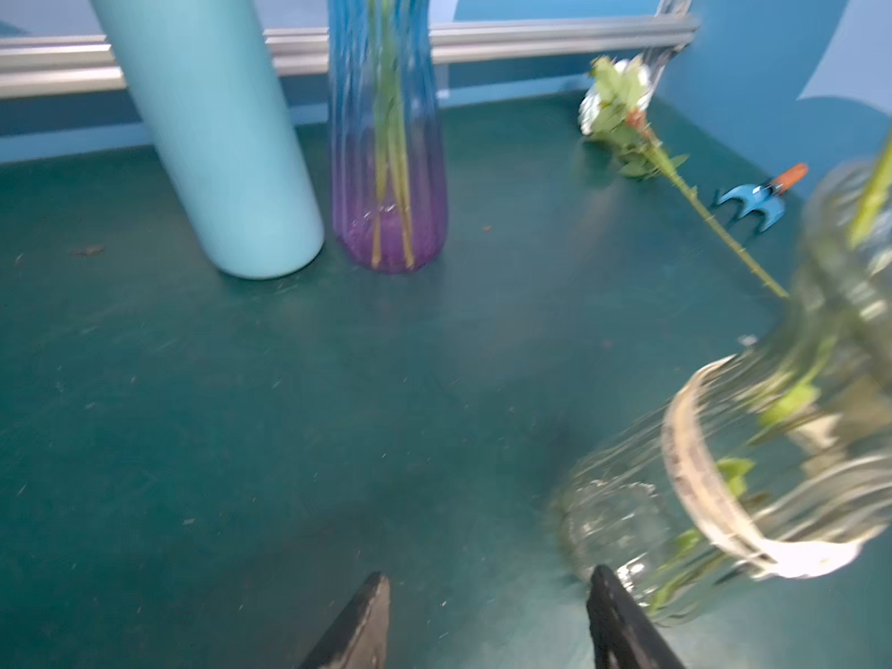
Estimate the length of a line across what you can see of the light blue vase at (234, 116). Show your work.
Actual size ~ 8.6 cm
Edge pixels: (157, 151), (284, 95)
Apparent size = sqrt((284 - 157)**2 + (151 - 95)**2) = 139 px
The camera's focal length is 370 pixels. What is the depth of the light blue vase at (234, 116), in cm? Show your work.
Distance = focal length * actual size / apparent size = 370 * 8.6 / 139 = 22.9 cm
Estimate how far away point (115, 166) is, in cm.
35.9
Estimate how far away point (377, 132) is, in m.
0.257
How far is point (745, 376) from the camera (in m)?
0.133
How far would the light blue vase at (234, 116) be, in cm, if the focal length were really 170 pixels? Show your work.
Distance = focal length * actual size / apparent size = 170 * 8.6 / 139 = 10.5 cm
